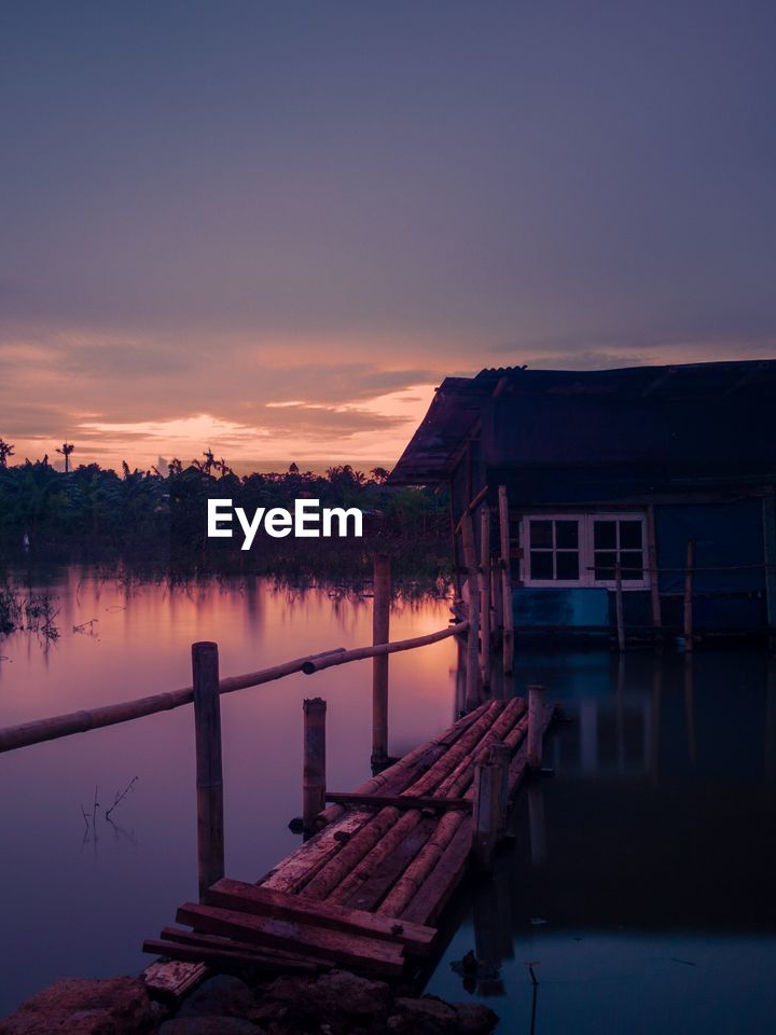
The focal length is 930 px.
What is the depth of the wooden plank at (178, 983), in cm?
430.5
